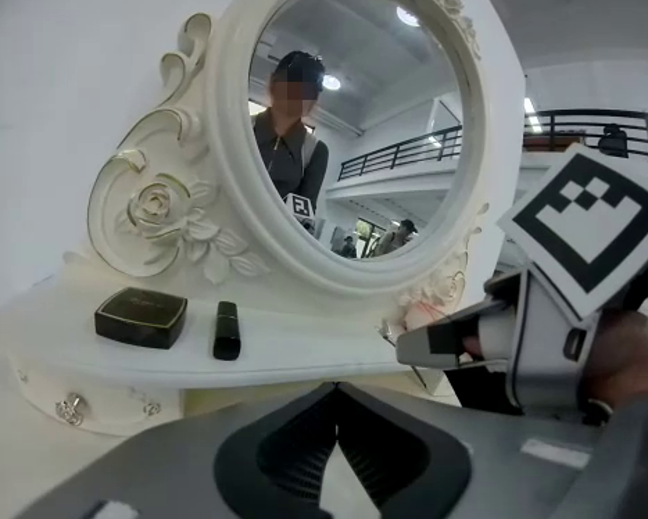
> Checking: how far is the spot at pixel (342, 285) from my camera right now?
Approximately 29.3 centimetres
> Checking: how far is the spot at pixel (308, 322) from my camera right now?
Approximately 28.0 centimetres
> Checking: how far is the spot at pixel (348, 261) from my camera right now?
Approximately 29.4 centimetres
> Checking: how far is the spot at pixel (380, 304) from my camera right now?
Approximately 35.3 centimetres
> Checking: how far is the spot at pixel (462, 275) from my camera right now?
Approximately 42.7 centimetres
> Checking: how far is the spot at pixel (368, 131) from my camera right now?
Approximately 509.4 centimetres
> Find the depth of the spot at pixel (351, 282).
Approximately 29.6 centimetres
